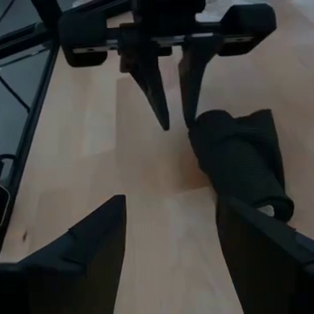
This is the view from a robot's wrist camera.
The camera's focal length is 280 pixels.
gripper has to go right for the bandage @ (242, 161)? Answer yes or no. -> yes
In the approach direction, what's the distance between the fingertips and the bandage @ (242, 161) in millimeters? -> approx. 94 millimetres
